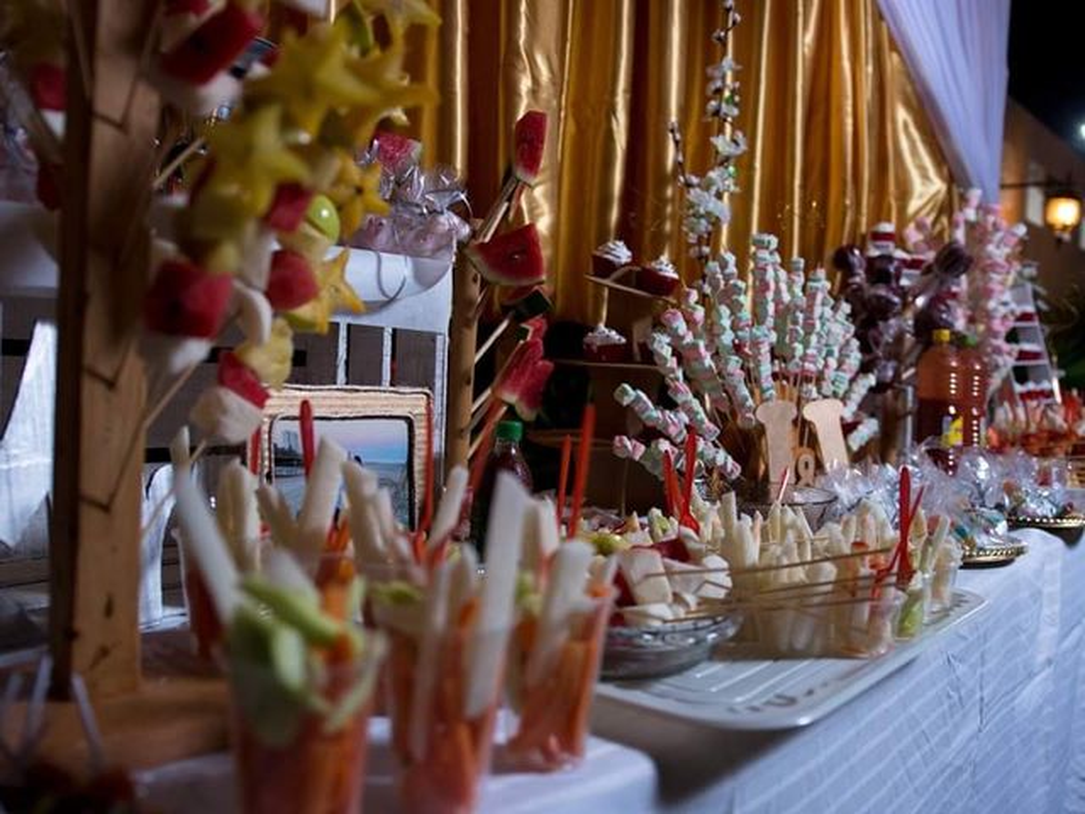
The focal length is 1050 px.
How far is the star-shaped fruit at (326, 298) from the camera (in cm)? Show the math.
Endpoints: (348, 249), (294, 330)
Real span ≈ 6.6 cm
Apparent span = √((348 - 294)² + (330 - 249)²) = 97 px
Distance = focal length · real span / apparent span = 1050 · 6.6 / 97 = 71.4 cm
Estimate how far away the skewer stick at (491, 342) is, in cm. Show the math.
Endpoints: (511, 316), (471, 364)
Real span ≈ 7.0 cm
Apparent span = √((511 - 471)² + (364 - 316)²) = 62 px
Distance = focal length · real span / apparent span = 1050 · 7.0 / 62 = 118.5 cm
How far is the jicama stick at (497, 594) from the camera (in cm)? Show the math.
Endpoints: (512, 474), (477, 717)
Real span ≈ 12.2 cm
Apparent span = √((512 - 477)² + (717 - 474)²) = 246 px
Distance = focal length · real span / apparent span = 1050 · 12.2 / 246 = 52.1 cm
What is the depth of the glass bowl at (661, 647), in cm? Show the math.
Endpoints: (604, 643), (737, 629)
Real span ≈ 9.6 cm
Apparent span = √((737 - 604)² + (643 - 629)²) = 134 px
Distance = focal length · real span / apparent span = 1050 · 9.6 / 134 = 75.2 cm
